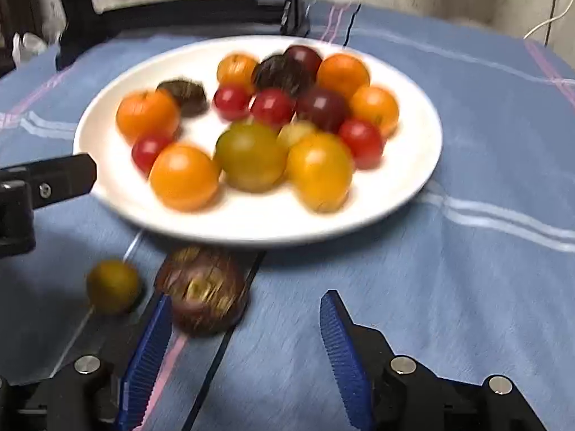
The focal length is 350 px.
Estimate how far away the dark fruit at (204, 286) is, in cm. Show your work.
True span: about 4.2 cm
Opposite edges: (184, 248), (227, 330)
Span in pixels = sqrt((227 - 184)^2 + (330 - 248)^2) = 93 px
Depth = focal length * true span / span in pixels = 350 * 4.2 / 93 = 15.8 cm
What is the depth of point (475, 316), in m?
0.137
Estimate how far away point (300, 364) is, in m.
0.135
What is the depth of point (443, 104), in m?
0.273
